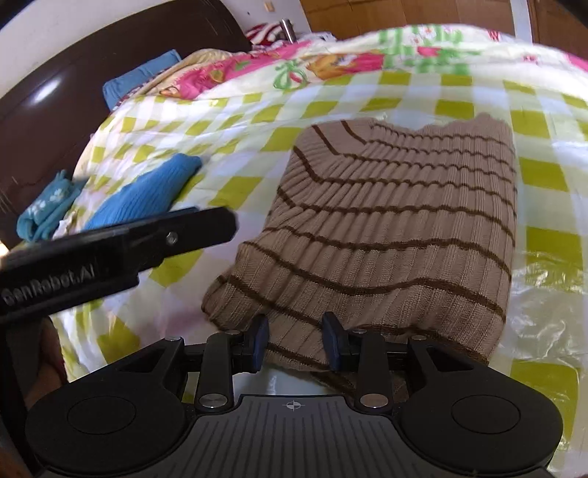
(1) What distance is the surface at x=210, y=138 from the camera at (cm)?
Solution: 49.9 cm
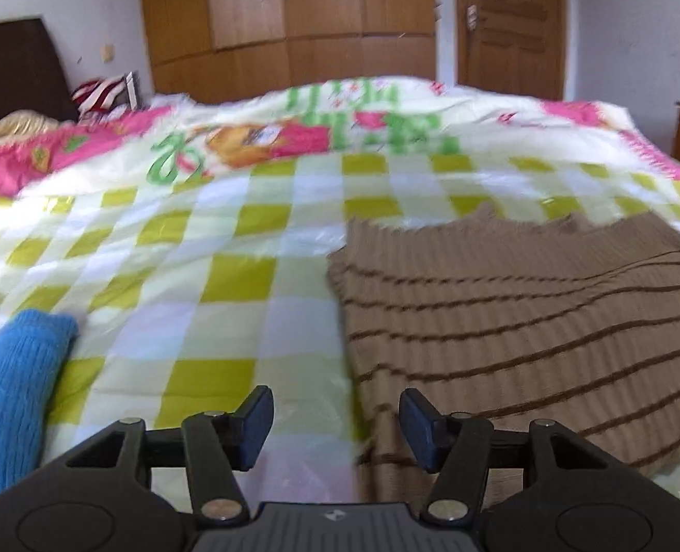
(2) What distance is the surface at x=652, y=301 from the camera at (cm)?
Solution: 22.3 cm
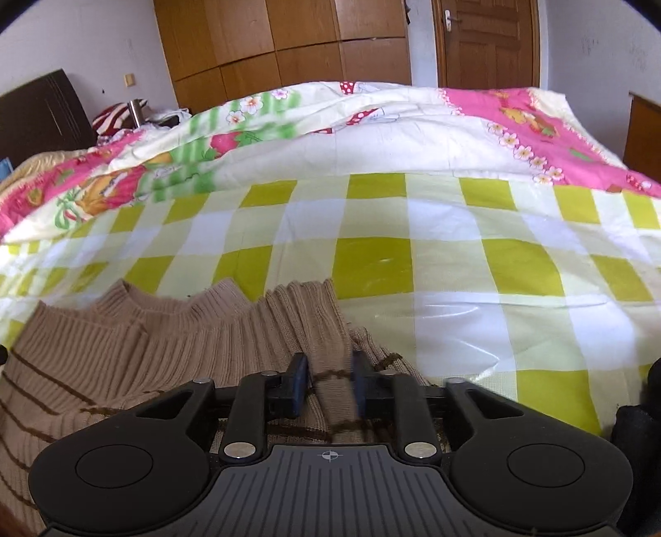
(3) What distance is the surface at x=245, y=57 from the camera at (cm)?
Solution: 154.6 cm
